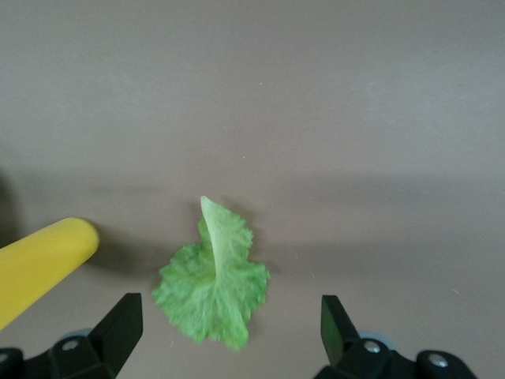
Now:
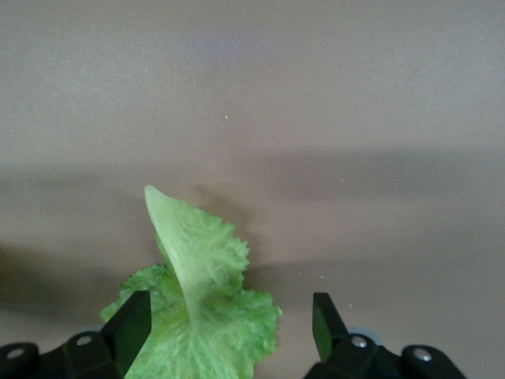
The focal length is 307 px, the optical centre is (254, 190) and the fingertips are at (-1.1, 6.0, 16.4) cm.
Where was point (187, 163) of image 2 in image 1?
[219, 182]
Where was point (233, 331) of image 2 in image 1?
[240, 287]
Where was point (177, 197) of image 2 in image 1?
[217, 202]
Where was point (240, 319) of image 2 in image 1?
[244, 280]
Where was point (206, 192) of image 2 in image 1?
[229, 200]
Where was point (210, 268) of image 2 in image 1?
[230, 245]
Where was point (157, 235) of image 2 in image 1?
[204, 223]
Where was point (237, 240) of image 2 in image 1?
[246, 229]
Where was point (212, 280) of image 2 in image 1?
[231, 252]
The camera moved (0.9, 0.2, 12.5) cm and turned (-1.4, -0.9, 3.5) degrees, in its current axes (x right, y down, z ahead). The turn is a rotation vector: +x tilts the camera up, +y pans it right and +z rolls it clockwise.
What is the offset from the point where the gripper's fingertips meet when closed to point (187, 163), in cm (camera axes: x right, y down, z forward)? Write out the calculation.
In image 1: (219, 182)
Lens distortion: small
Without the rotation = (219, 182) rotated by (1.4, 0.9, -3.5) degrees = (223, 177)
Shift in x = 223 - 187 = 36 px
Pixels from centre = 223 - 254 = -31 px
Depth = (focal length * move right - pixels from centre * move ahead) / shift = (307 * 0.9 - (-31) * 12.5) / 36 = (276.3 - (-387.5)) / 36 = 663.8 / 36 = 18.4 cm
Right of the camera = (x - centre x) * depth / focal length = (187 - 254) * 18.4 / 307 = -4.0 cm
Down from the camera = (y - centre y) * depth / focal length = (163 - 190) * 18.4 / 307 = -1.6 cm
From the fingertips = (right, down, depth) - fingertips = (-4.0, -1.6, 18.4) - (-1.1, 6.0, 16.4) = (-2.9, -7.6, 2.0) cm
If I closed now, would that point be between the fingertips? no
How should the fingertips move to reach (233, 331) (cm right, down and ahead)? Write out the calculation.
In image 1: (240, 287)
Lens distortion: small
Without the rotation = (240, 287) rotated by (1.4, 0.9, -3.5) degrees = (251, 279)
Shift in y = 279 - 331 = -52 px
Pixels from centre = 279 - 190 = 89 px
Depth = (focal length * move down - pixels from centre * move ahead) / shift = (307 * 0.2 - 89 * 12.5) / (-52) = (61.4 - 1112.5) / (-52) = -1051.1 / (-52) = 20.2 cm
Right of the camera = (x - centre x) * depth / focal length = (233 - 254) * 20.2 / 307 = -1.4 cm
Down from the camera = (y - centre y) * depth / focal length = (331 - 190) * 20.2 / 307 = 9.3 cm
From the fingertips = (right, down, depth) - fingertips = (-1.4, 9.3, 20.2) - (-1.1, 6.0, 16.4) = (-0.3, 3.3, 3.8) cm
If I closed now, would that point be between the fingertips? no
